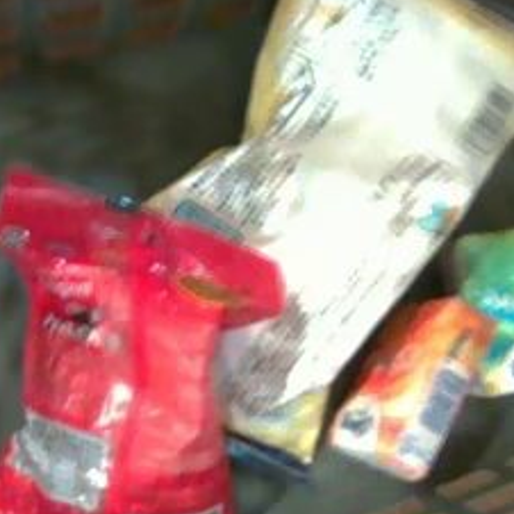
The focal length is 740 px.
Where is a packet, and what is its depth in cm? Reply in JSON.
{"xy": [417, 376], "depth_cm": 30.0}
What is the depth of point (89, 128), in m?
0.337
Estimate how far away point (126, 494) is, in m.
0.278
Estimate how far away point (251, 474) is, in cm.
33.1
